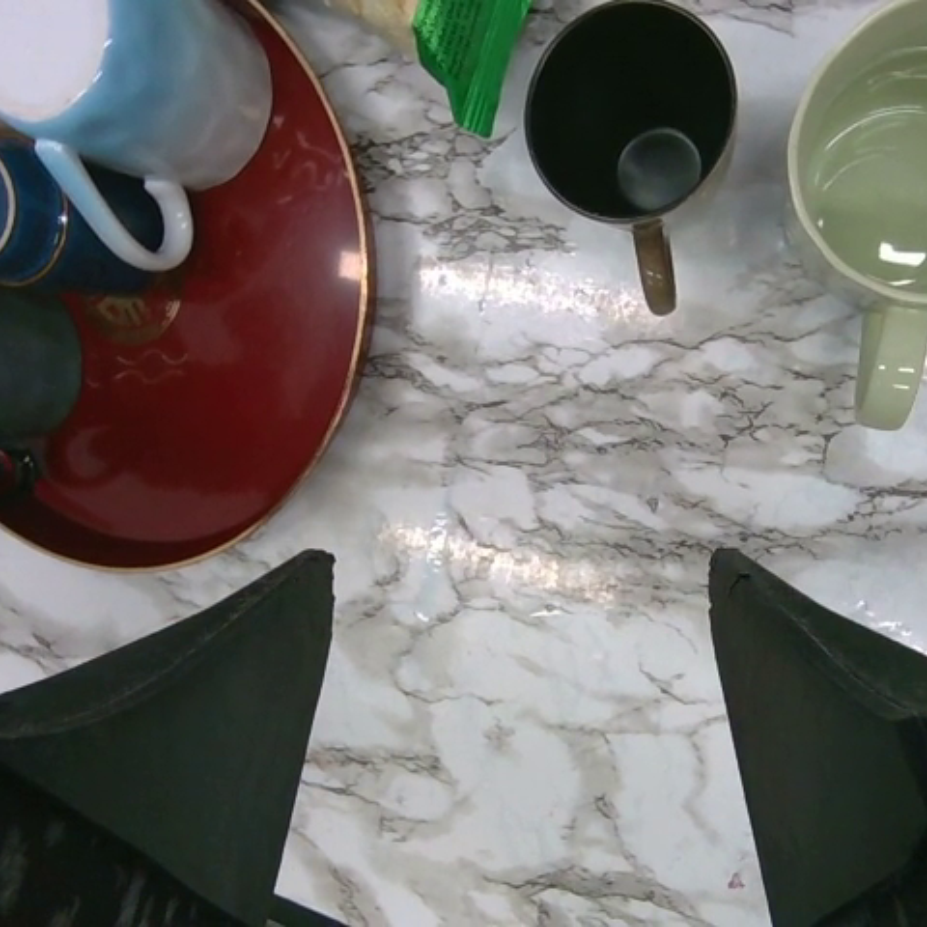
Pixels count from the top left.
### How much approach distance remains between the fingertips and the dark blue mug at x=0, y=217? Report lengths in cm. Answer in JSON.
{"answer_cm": 19.5}

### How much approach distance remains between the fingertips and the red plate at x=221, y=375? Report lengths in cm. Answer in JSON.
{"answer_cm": 20.3}

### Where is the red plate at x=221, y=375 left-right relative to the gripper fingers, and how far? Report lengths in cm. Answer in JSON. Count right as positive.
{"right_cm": -15.9}

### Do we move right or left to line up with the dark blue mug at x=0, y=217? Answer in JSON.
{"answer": "left"}

